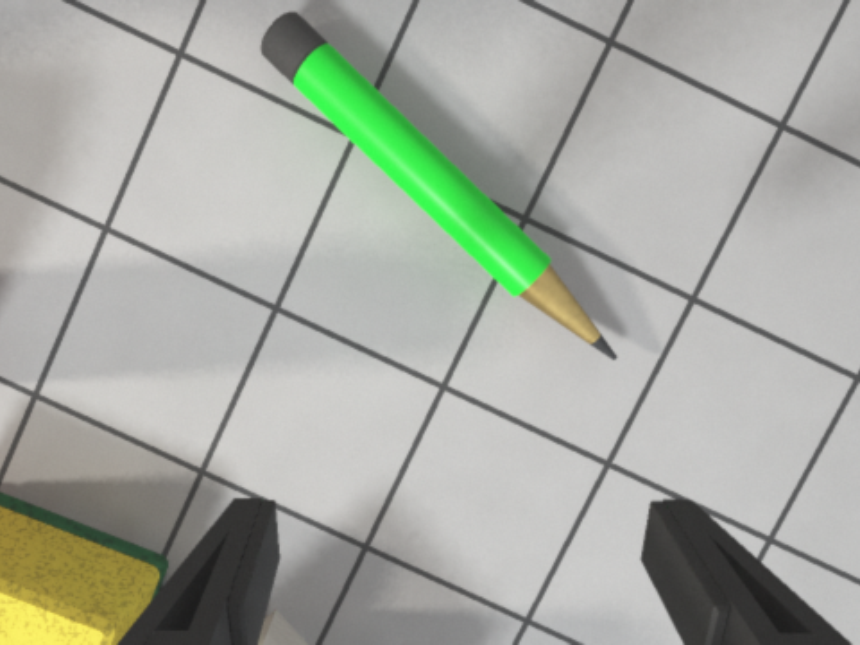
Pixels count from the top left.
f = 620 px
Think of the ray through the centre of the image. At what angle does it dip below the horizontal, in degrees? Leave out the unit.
85
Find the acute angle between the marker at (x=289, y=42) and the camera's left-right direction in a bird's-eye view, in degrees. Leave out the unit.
44
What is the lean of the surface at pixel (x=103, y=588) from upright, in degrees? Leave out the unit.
0
